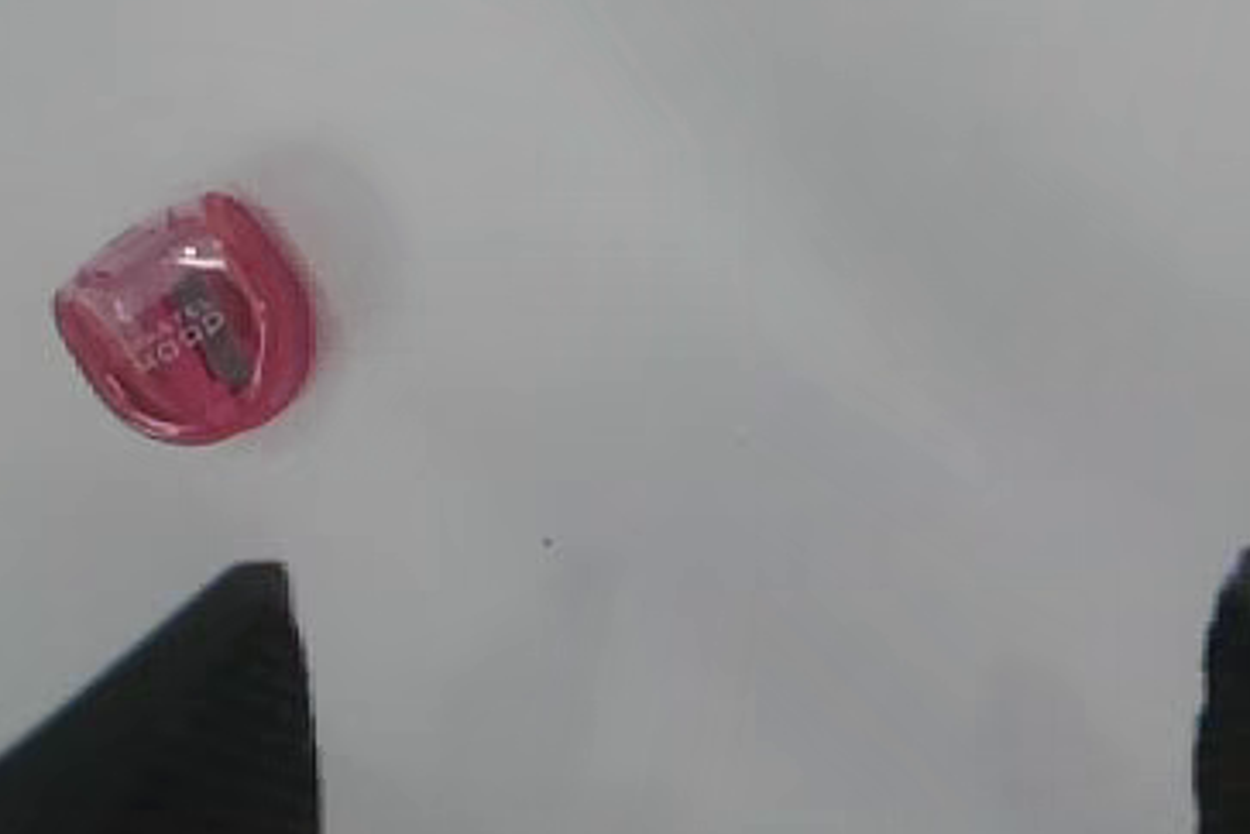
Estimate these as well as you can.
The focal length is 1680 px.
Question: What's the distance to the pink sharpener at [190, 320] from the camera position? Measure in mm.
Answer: Approx. 291 mm

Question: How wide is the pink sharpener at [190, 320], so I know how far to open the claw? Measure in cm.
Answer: Approx. 4.0 cm

